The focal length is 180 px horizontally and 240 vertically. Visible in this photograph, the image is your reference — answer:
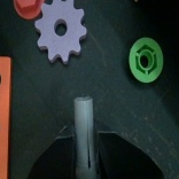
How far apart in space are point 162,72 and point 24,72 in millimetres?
153

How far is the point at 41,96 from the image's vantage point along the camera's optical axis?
19.8 centimetres

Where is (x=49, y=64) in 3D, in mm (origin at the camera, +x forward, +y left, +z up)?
(203, 45, 21)

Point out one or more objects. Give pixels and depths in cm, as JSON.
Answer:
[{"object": "purple gear", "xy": [63, 29], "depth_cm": 20.8}, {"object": "green nut", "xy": [146, 59], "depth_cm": 20.3}, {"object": "grey nail", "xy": [83, 134], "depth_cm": 11.7}]

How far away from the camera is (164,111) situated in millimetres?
201

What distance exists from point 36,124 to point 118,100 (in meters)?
0.09

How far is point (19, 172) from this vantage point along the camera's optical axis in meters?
0.19

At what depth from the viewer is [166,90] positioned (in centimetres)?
20.3

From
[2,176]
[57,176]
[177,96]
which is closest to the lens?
[57,176]

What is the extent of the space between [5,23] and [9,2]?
0.02 metres

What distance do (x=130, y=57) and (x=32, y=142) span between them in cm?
12.5

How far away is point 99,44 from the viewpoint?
208 millimetres

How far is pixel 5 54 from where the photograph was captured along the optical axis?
202 millimetres

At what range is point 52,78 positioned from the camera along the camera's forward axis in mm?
201

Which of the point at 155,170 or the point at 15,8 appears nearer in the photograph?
the point at 155,170

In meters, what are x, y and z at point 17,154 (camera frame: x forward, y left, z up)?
(0.190, 0.079, -0.054)

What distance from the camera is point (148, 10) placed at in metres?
0.21

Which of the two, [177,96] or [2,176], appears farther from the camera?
[177,96]
